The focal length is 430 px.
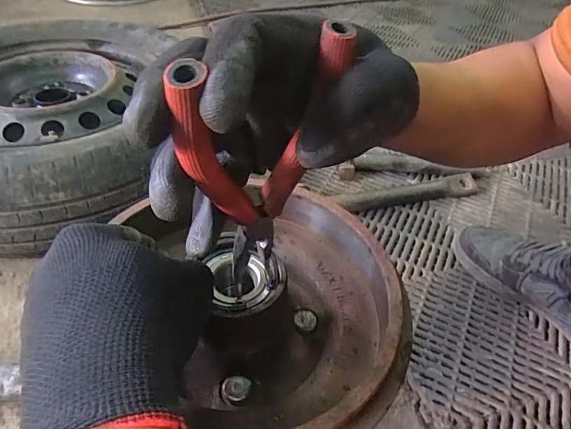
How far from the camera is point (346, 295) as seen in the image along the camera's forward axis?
0.332m

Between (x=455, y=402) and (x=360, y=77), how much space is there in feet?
1.462

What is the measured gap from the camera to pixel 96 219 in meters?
0.594

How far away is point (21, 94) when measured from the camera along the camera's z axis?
2.362ft

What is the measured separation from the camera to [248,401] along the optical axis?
11.04 inches

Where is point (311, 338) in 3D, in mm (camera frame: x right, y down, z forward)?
(19, 92, 319)

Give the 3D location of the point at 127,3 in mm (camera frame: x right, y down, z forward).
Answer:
(-555, -740, 1508)

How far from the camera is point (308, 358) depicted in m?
0.310

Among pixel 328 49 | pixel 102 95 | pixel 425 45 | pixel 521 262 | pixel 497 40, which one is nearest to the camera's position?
pixel 328 49

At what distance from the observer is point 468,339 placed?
56.2 cm

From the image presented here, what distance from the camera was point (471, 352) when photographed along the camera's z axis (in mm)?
548

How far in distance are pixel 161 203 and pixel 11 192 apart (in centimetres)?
46.3

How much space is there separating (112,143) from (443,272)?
19.90 inches

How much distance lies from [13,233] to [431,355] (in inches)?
22.15

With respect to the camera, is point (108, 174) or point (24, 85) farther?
point (24, 85)

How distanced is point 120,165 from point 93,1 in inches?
47.30

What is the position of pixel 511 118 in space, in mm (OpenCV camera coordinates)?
(174, -73, 329)

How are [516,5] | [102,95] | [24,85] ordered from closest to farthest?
[102,95], [24,85], [516,5]

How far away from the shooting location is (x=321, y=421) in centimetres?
22.0

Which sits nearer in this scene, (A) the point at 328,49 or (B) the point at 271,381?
(A) the point at 328,49

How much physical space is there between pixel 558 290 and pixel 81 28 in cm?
94.1

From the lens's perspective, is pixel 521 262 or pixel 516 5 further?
pixel 516 5

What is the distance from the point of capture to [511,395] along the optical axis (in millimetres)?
508
